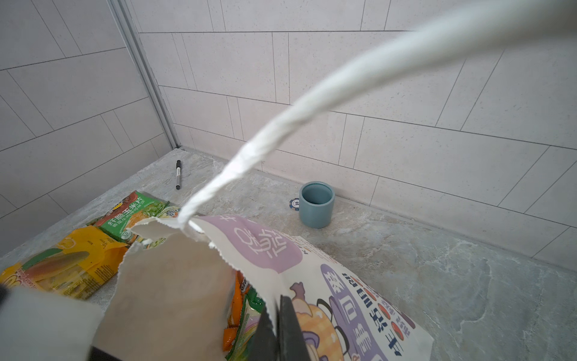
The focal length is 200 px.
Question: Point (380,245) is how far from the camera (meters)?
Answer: Around 0.423 m

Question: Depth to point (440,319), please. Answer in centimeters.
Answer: Around 32.5 cm

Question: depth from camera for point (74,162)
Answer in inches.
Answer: Around 22.5 in

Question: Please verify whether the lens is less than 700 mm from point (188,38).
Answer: Yes

